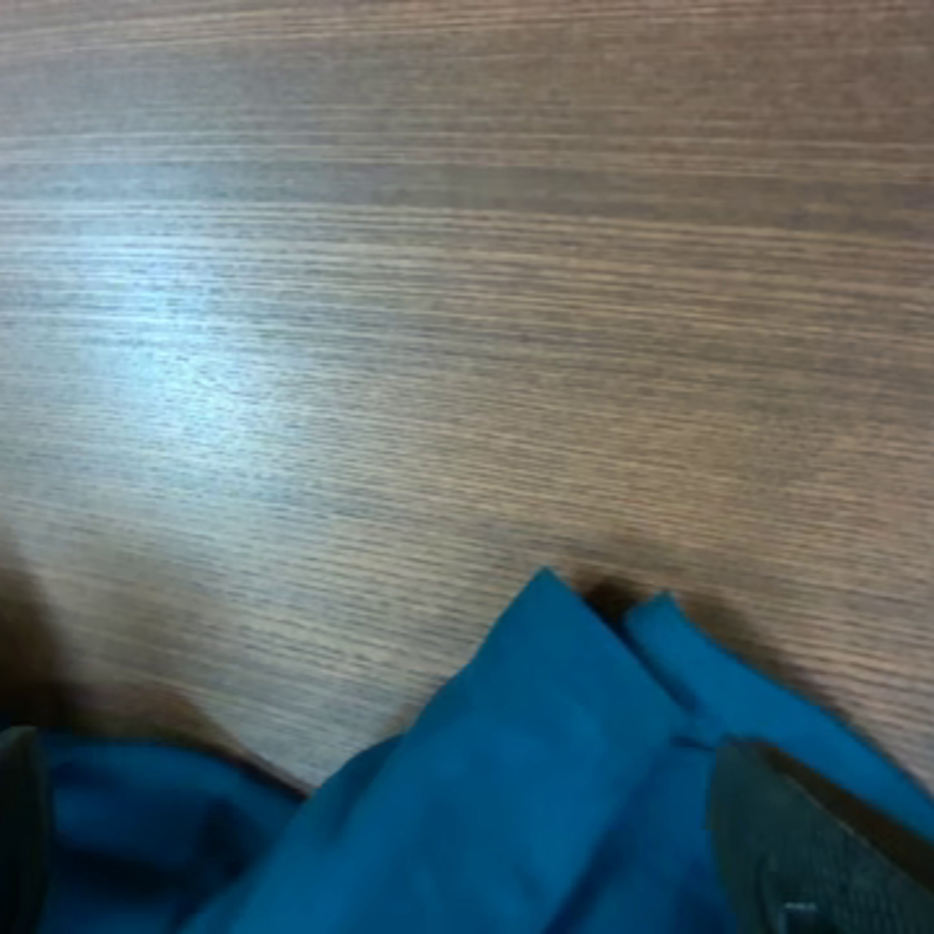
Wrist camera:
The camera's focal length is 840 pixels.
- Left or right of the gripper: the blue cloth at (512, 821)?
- right
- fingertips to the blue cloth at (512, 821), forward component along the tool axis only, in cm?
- 9.2 cm
